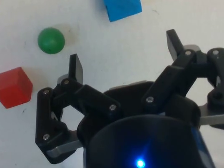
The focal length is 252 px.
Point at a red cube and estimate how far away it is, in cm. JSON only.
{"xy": [12, 87], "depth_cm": 44.3}
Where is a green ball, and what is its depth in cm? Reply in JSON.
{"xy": [51, 40], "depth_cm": 40.2}
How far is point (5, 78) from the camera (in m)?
0.464
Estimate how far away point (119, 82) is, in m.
0.522
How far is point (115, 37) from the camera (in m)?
0.451
